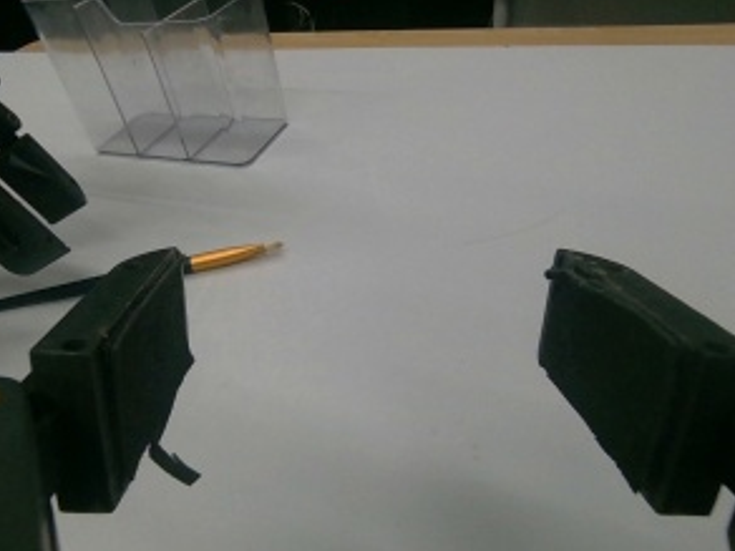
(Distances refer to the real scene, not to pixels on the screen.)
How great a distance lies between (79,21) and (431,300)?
24.6 centimetres

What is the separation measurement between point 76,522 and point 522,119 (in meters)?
0.293

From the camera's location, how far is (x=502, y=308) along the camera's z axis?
21.7 cm

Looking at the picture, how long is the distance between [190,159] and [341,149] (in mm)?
94

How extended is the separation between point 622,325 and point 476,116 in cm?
27.3

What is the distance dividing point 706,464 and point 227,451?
0.145m

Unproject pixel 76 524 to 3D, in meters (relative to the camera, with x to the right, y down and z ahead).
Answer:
(-0.092, 0.079, 0.166)

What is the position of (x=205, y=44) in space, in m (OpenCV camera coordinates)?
(-0.082, -0.117, 0.269)

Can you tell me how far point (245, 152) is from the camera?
31.4 cm

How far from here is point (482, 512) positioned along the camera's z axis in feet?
0.525

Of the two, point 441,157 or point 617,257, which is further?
point 441,157

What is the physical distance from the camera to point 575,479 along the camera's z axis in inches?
6.48

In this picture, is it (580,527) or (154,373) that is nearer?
(154,373)

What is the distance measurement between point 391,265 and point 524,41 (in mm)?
311

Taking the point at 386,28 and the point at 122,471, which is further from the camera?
the point at 386,28

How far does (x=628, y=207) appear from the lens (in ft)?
0.832

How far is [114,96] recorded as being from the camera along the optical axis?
12.41 inches

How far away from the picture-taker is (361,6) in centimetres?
175.0

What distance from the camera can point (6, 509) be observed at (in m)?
0.047

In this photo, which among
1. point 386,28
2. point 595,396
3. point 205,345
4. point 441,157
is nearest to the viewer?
point 595,396

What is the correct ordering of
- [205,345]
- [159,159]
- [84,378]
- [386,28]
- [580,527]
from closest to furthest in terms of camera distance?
1. [84,378]
2. [580,527]
3. [205,345]
4. [159,159]
5. [386,28]

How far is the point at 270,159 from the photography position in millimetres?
324

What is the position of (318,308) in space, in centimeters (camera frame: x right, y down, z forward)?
(-2.1, 1.4, 22.7)
